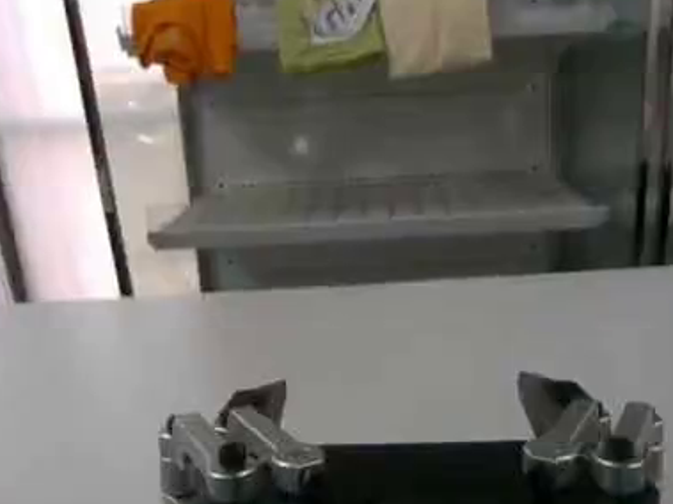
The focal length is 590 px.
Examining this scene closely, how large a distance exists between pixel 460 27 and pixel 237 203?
0.613 meters

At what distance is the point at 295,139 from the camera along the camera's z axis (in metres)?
1.481

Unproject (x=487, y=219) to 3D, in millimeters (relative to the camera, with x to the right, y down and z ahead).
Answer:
(289, -62, 1105)

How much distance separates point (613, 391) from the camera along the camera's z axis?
0.376 metres

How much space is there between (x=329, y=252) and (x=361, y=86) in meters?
0.419

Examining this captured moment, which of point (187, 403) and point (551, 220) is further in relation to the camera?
point (551, 220)

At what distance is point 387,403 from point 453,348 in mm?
92

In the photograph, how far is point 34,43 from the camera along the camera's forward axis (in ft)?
5.659

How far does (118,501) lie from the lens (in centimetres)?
32.6

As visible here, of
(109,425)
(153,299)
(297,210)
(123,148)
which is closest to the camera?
(109,425)

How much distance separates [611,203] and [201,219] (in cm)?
82.5

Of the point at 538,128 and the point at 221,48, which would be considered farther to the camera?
the point at 538,128

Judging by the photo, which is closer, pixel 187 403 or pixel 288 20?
pixel 187 403

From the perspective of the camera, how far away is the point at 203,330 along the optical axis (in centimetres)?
54.2

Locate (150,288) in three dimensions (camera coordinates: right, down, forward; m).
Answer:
(-0.453, 0.090, 1.487)

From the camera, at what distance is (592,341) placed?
44.8cm

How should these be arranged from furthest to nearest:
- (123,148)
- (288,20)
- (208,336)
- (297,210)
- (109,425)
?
(123,148), (297,210), (288,20), (208,336), (109,425)

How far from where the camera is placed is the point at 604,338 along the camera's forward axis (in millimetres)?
452

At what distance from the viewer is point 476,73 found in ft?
4.572

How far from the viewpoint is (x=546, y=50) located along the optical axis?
136.2 centimetres

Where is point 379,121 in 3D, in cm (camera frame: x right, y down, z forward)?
(10.7, -31.8, 145.0)

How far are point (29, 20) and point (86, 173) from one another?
1.409 feet

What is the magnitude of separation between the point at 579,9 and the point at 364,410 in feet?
3.087
